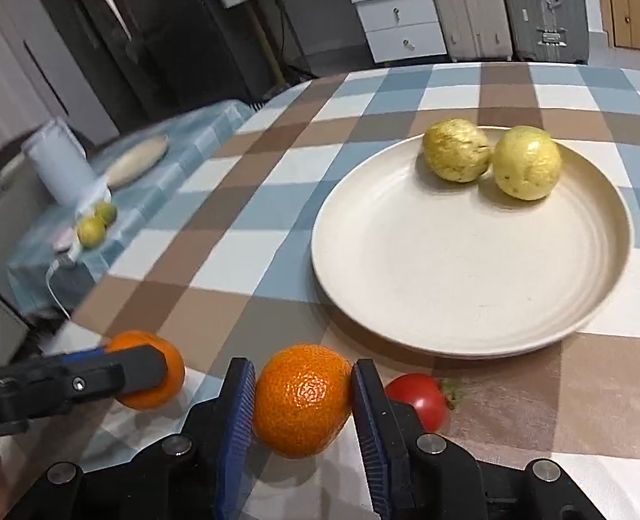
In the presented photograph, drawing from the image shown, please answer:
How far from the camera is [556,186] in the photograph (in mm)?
230

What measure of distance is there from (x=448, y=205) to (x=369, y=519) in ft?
0.66

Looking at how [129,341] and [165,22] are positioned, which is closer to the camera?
[129,341]

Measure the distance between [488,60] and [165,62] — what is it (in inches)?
68.42

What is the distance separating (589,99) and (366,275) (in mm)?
319

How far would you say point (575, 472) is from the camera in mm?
120

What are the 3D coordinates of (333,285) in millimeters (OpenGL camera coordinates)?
(7, -14, -211)

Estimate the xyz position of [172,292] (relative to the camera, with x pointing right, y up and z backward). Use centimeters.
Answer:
(-11.8, -2.6, -29.7)

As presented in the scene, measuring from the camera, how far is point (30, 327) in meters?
1.06

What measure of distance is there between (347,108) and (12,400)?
439mm

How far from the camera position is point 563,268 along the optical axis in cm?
18.9

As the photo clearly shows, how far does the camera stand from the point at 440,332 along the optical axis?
0.626 feet

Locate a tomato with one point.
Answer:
(419, 397)

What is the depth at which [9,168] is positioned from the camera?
3.171 ft

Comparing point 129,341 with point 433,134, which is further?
point 433,134

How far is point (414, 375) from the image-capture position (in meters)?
0.16

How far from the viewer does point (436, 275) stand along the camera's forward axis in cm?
21.9

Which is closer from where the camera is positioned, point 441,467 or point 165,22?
point 441,467
